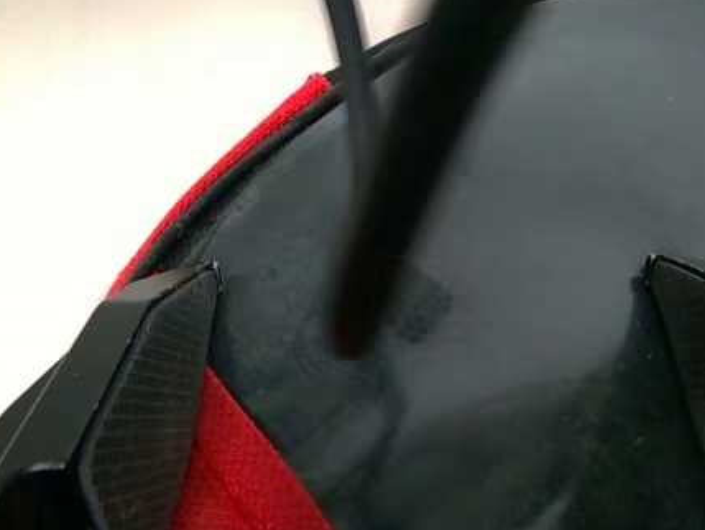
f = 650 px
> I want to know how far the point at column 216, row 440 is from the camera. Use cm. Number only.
8.8
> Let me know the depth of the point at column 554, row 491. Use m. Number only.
0.090
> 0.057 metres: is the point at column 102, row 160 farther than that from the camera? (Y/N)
Y.
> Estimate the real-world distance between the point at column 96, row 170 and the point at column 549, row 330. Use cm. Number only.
9.3
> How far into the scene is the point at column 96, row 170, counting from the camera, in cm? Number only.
13.2
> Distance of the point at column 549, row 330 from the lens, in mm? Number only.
99
